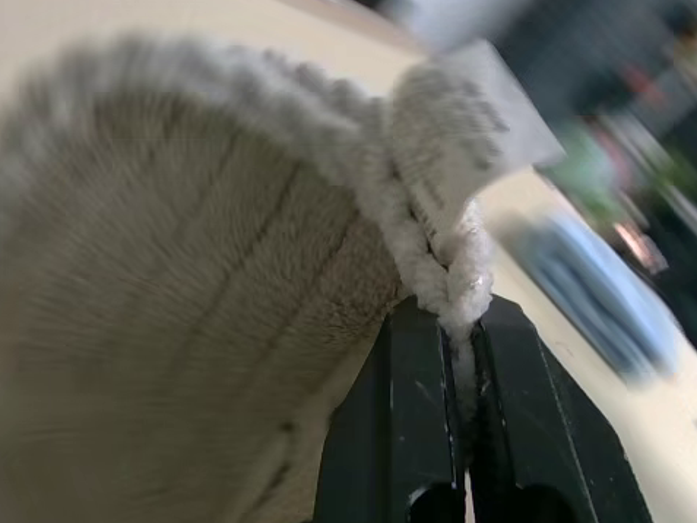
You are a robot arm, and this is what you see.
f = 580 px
Input: Tell me the distance from the camera to pixel 630,389. Answer in cm. Just the number.
Output: 45.6
Input: Report the depth difference of pixel 563,259 with respect to pixel 474,272. Answer in cm. Just the number.
Output: 39.5
Input: Which is further off, pixel 256,310 or pixel 421,186?
Output: pixel 256,310
Input: Pixel 146,291 is less than 4.8 centimeters from camera, true? Answer yes or no.
Output: no
Input: I want to know how far pixel 86,120 is from the camera. Answer in cm. Just the number.
Output: 10.4
Input: what is distance between pixel 421,186 and pixel 474,272
Answer in cm. Just the number.
Output: 1.5
